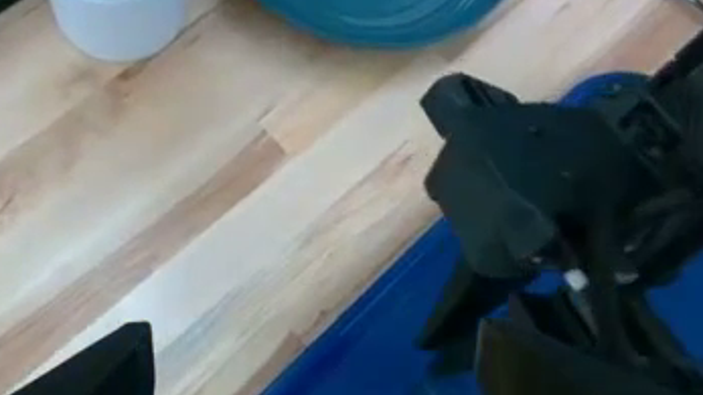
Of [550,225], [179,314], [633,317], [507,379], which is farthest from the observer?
[179,314]

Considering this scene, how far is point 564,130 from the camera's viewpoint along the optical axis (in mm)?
228

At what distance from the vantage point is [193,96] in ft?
1.570

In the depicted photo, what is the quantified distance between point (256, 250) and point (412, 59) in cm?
19.8

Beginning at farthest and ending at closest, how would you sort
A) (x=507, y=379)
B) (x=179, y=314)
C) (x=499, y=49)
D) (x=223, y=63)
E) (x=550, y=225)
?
(x=499, y=49)
(x=223, y=63)
(x=179, y=314)
(x=550, y=225)
(x=507, y=379)

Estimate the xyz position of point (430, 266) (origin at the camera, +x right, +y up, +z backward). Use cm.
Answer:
(5.3, -4.9, -47.3)

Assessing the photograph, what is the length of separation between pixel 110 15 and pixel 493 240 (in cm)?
31.7

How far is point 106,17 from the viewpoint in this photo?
0.420 meters

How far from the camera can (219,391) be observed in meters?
0.415

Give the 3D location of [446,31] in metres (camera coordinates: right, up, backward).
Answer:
(0.069, 0.125, -0.520)

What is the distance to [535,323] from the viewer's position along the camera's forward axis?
0.252 meters

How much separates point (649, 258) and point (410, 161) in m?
0.270

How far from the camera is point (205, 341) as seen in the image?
0.423 m

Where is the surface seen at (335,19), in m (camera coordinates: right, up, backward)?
(-0.015, 0.137, -0.516)

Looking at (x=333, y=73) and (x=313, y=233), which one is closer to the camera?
(x=313, y=233)

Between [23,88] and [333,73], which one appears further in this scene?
[333,73]

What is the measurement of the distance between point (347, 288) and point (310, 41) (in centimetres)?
19.5

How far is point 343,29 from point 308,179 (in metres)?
0.120

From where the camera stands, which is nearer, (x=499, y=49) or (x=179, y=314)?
(x=179, y=314)

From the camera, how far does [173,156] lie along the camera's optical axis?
460 millimetres

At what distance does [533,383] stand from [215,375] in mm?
357

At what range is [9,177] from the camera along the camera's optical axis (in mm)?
426

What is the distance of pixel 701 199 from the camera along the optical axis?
226 millimetres
